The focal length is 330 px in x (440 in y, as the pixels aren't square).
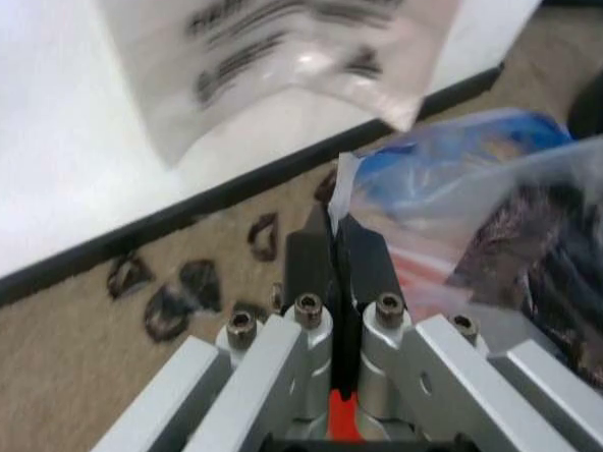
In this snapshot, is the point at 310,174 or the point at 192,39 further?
the point at 310,174

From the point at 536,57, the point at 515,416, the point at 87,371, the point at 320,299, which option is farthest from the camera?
the point at 536,57

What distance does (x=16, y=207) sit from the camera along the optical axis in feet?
1.175

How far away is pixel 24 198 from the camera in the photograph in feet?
1.163

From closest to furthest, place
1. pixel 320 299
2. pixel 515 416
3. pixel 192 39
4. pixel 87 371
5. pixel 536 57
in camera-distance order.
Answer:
pixel 515 416 → pixel 320 299 → pixel 192 39 → pixel 87 371 → pixel 536 57

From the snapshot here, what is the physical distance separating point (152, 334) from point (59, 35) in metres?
0.319

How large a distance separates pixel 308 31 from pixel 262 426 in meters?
0.345

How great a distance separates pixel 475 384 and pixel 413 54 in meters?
0.328

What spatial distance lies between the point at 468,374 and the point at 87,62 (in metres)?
0.336

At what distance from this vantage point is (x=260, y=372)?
0.229 feet

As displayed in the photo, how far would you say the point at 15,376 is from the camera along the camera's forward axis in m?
0.438

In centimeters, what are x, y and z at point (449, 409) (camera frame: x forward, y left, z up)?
(7.0, -3.1, -2.9)

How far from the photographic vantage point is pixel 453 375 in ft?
0.222

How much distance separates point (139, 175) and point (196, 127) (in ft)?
0.355

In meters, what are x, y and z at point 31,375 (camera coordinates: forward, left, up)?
(0.440, 0.365, -0.151)

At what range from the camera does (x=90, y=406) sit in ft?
1.435

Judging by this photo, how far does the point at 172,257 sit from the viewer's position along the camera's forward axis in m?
0.514

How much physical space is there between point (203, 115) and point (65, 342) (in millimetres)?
325

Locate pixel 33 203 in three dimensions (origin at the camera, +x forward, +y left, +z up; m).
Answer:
(0.364, 0.301, 0.019)

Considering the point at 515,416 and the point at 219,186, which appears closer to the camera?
the point at 515,416

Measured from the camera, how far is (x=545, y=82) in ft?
2.427

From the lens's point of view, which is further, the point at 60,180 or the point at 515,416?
the point at 60,180

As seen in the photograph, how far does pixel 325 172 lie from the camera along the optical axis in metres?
0.597
